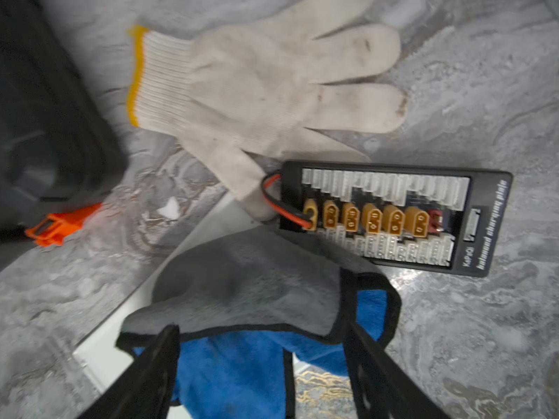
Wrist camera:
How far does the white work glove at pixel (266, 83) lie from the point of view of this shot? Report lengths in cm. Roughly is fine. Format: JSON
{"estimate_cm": 18}
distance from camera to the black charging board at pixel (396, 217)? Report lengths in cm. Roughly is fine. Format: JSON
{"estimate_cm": 16}
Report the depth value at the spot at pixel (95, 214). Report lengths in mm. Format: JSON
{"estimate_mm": 224}
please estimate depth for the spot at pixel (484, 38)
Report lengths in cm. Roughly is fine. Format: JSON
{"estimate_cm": 16}
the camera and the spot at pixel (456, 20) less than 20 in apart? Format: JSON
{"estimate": true}
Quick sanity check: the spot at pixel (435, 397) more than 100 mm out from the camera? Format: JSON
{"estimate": true}
